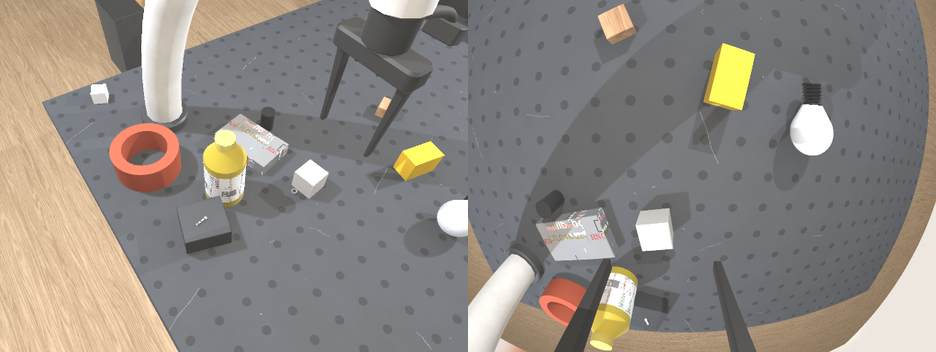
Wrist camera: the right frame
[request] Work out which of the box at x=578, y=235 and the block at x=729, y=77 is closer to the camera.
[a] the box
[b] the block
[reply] b
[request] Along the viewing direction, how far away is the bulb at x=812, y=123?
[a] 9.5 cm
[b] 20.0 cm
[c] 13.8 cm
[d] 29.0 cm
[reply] b
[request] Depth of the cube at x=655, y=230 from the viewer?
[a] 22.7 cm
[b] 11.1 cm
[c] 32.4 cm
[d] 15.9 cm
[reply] a
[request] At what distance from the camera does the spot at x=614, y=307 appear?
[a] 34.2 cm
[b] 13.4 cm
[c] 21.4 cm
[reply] c
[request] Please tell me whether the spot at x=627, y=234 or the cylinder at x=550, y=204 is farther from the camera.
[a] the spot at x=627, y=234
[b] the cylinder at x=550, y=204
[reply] a
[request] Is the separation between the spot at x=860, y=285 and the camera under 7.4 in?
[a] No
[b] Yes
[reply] a
